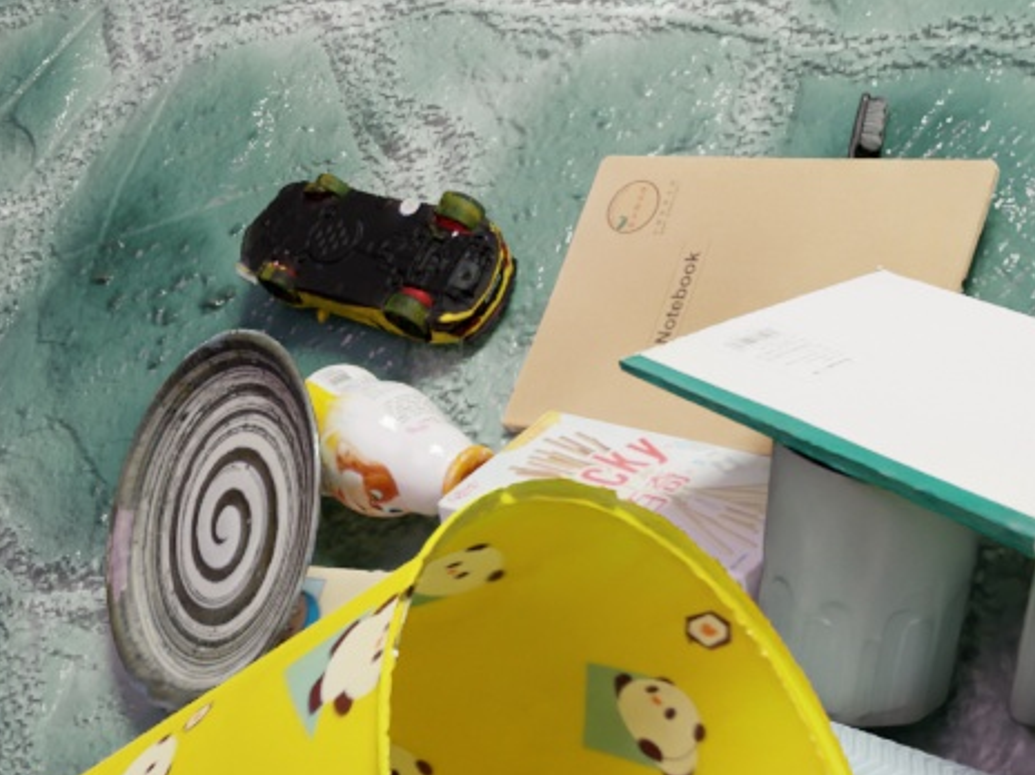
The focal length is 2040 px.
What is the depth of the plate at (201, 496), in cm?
94.1
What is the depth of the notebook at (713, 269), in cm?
91.0
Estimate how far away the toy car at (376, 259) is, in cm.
101.1
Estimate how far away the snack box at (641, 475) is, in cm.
86.5
